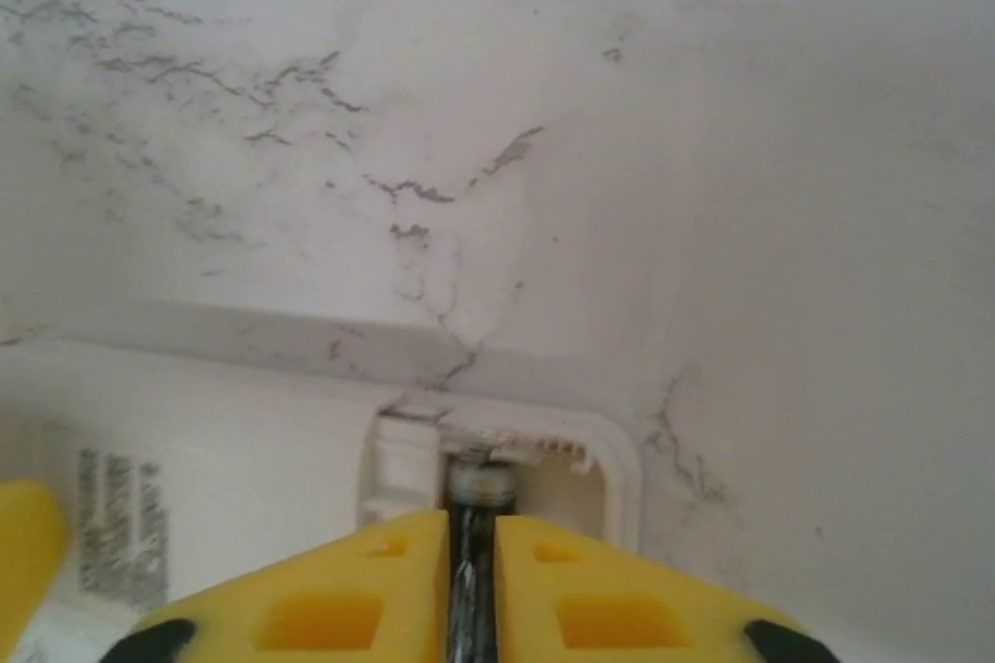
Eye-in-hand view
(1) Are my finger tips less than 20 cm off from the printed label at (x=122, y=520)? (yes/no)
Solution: Yes.
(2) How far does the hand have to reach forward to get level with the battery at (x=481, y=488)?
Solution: 0.9 cm.
